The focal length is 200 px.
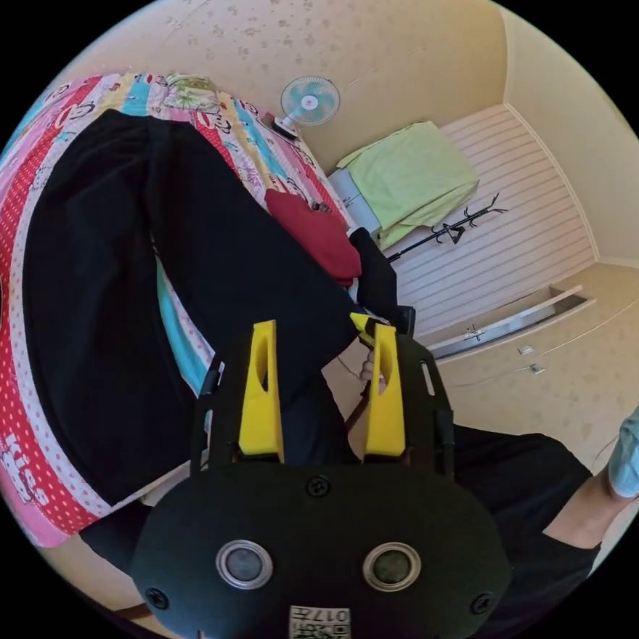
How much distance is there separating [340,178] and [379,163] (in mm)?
481

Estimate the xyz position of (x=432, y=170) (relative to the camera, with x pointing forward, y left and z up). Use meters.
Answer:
(1.572, -1.121, 1.535)

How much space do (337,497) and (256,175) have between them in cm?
98.5

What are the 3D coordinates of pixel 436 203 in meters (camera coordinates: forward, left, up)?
(1.686, -1.160, 1.186)

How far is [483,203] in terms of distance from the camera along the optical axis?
155.2 cm

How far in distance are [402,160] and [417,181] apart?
29.1 cm

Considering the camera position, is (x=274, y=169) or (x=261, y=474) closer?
(x=261, y=474)

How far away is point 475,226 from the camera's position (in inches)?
66.73

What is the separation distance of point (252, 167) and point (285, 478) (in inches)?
39.90

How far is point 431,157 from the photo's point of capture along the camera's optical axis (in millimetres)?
1528

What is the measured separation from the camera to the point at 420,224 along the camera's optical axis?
1.87 metres

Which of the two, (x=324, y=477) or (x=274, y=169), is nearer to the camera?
(x=324, y=477)

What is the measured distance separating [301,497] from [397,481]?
0.03 meters

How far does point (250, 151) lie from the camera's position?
75.7 centimetres

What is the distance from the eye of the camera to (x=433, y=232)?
1955 millimetres

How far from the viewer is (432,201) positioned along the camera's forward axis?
1.69 metres

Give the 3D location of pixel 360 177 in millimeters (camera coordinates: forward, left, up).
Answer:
(1930, -432, 1567)

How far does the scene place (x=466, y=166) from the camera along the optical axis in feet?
4.62

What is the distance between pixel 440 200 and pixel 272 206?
1.88 m

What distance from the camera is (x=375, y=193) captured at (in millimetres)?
1915
